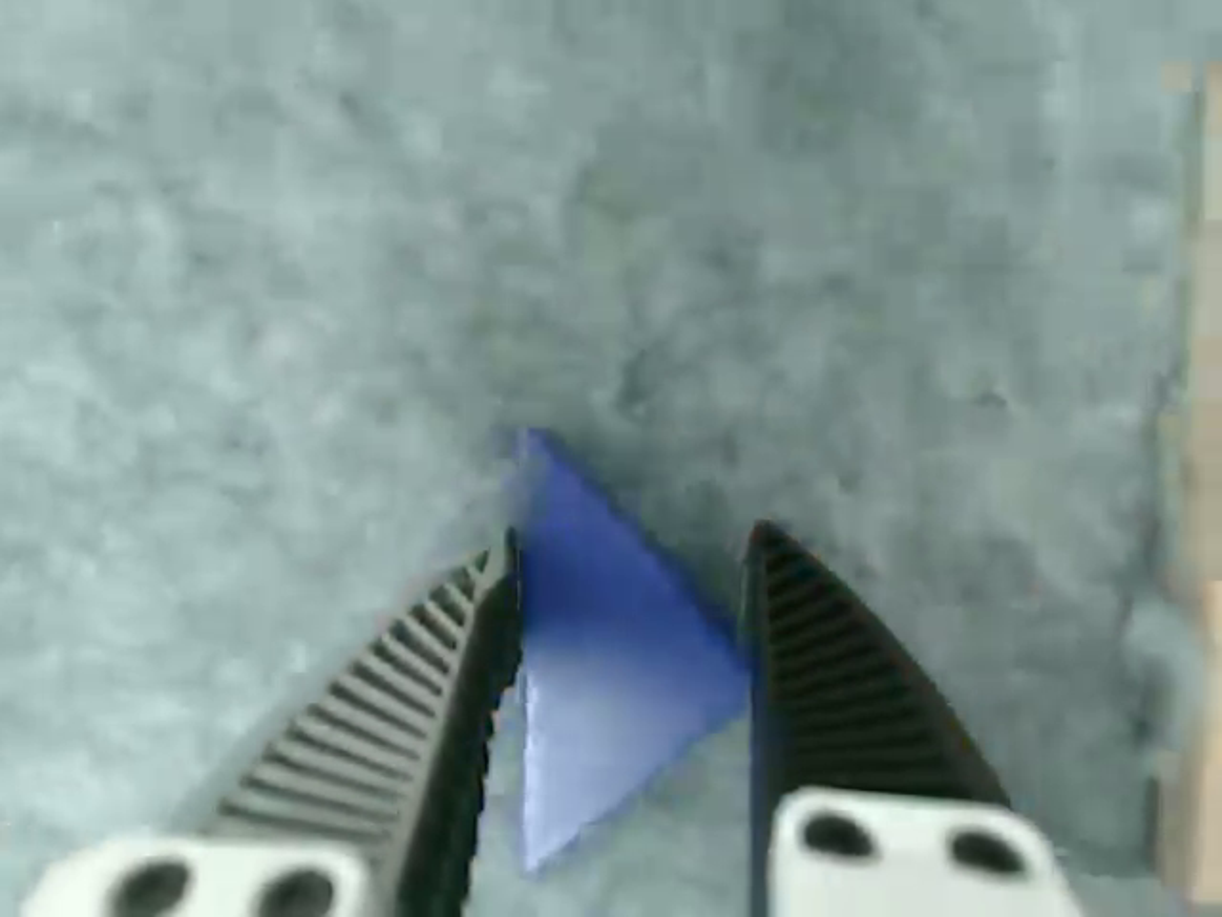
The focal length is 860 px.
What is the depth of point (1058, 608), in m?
0.126
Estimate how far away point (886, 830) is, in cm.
7.4
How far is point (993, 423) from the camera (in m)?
0.120
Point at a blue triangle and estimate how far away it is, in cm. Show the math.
Position in the image: (634, 677)
Edges: (523, 651), (733, 650)
Span in the image = √((733 − 523)² + (651 − 650)²) = 210 px
Actual span ≈ 2.9 cm
Distance from the camera = focal length × actual span / span in the image = 860 × 2.9 / 210 = 11.9 cm
